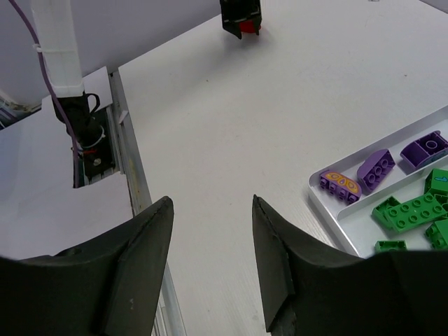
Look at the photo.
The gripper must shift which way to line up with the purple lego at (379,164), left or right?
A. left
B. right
B
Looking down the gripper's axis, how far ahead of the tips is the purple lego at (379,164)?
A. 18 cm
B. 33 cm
A
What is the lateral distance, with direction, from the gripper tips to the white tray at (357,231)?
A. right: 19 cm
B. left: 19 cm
A
